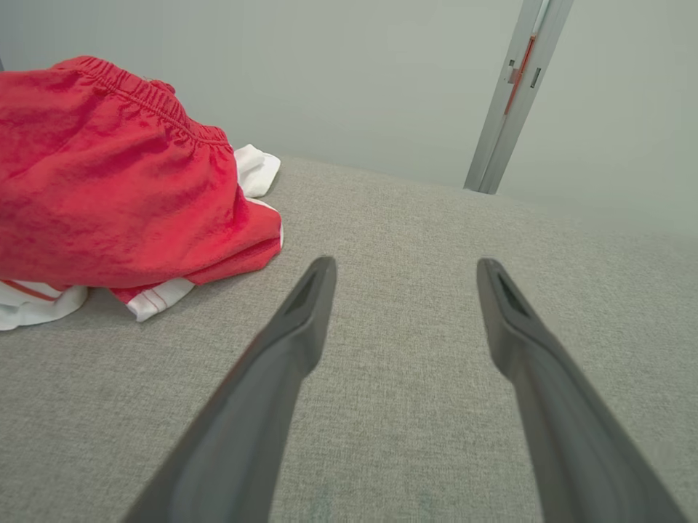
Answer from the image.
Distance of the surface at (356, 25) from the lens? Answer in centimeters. about 59.8 centimeters
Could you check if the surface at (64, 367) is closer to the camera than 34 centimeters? yes
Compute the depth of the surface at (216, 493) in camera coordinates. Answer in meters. about 0.058 meters
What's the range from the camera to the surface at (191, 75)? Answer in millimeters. about 696 millimeters
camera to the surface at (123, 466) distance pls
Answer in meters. about 0.173 meters
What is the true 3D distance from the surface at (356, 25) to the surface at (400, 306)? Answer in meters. about 0.559 meters
